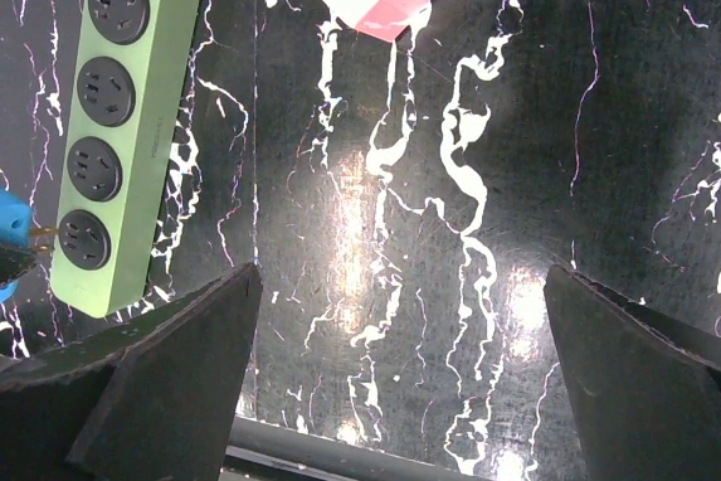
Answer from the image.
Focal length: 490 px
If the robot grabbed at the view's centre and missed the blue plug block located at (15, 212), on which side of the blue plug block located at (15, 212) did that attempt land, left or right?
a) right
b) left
a) right
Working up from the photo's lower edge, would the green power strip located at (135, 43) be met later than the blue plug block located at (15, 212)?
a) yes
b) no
a) yes
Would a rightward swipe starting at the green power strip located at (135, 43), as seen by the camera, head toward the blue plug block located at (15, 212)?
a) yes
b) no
b) no
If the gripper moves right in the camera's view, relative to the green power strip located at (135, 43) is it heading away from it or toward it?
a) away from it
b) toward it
a) away from it
